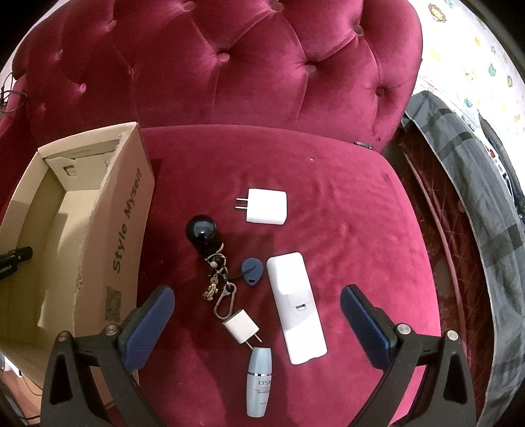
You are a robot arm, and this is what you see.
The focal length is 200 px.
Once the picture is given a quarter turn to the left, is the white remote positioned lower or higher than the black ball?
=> Higher.
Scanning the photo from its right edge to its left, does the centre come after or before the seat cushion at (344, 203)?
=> After.
